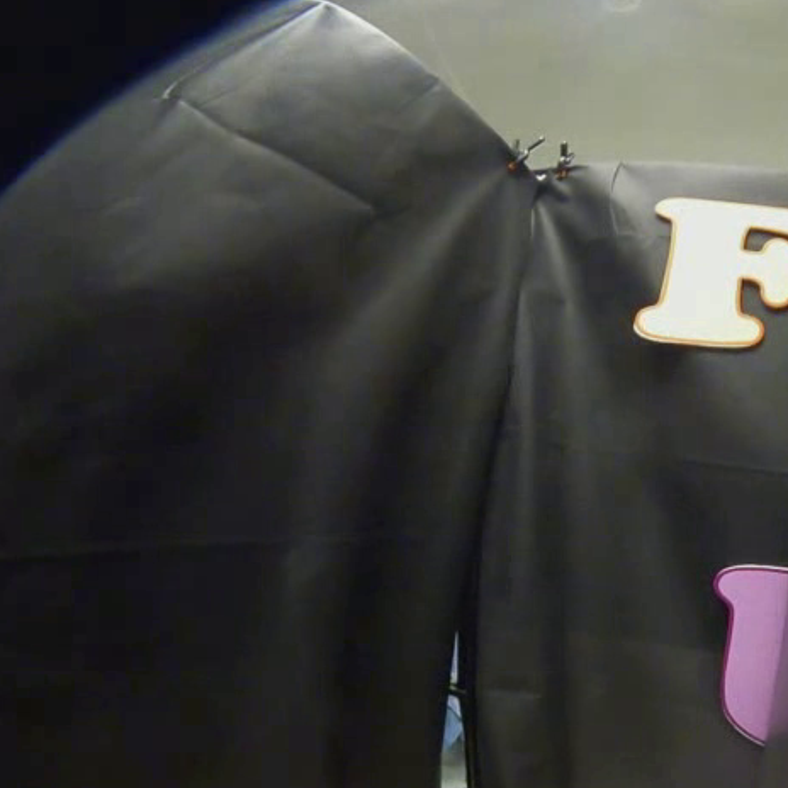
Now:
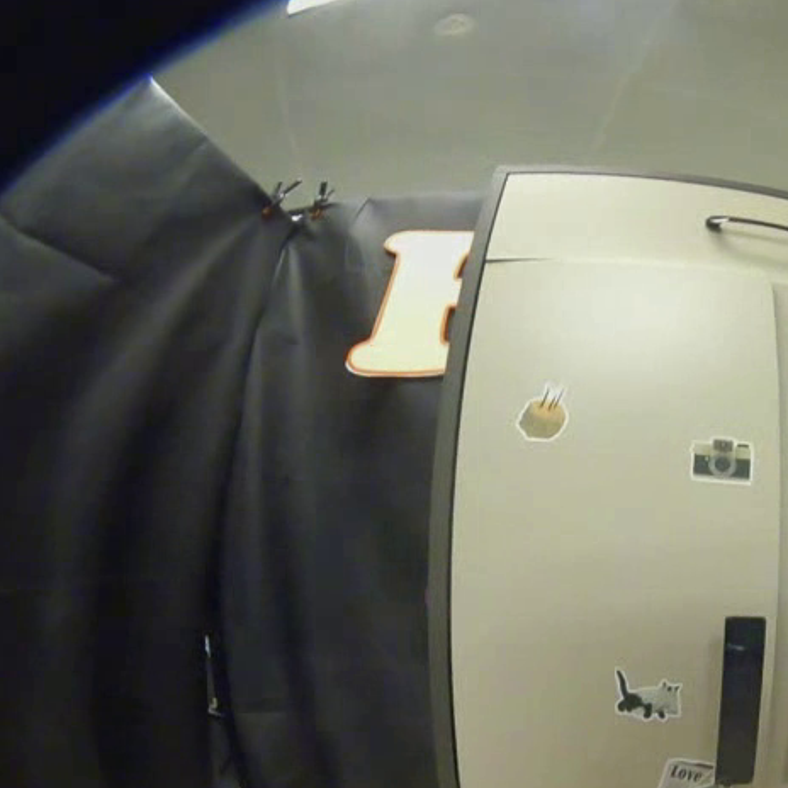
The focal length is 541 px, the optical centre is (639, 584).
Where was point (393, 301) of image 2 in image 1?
[676, 267]
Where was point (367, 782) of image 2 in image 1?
[604, 771]
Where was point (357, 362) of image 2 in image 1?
[646, 326]
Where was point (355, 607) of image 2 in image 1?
[634, 586]
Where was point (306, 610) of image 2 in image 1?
[577, 586]
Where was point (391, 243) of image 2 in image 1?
[662, 209]
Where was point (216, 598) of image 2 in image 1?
[473, 566]
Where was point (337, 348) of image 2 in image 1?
[618, 311]
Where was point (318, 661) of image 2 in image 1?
[582, 640]
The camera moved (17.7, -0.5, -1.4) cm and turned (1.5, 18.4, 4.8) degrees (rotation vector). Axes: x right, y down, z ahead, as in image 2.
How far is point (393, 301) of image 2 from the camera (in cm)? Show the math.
In image 1: (676, 267)
Lens distortion: too large to triangulate
Depth by eye ≈ 66.0 cm
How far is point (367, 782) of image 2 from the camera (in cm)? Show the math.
In image 1: (604, 771)
Lens distortion: too large to triangulate
Depth by eye ≈ 74.0 cm
